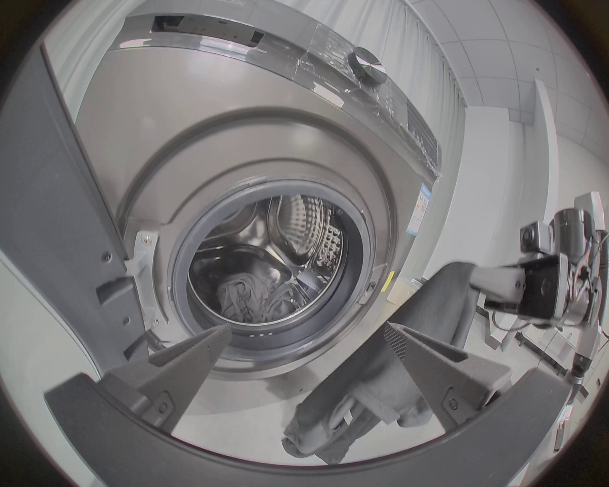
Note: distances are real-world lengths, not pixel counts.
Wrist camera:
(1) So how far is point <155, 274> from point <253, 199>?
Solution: approx. 0.143 metres
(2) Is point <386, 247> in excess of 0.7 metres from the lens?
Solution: no
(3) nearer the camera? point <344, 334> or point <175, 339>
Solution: point <175, 339>
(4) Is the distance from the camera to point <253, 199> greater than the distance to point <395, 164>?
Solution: no
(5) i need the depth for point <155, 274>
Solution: approx. 0.144 metres
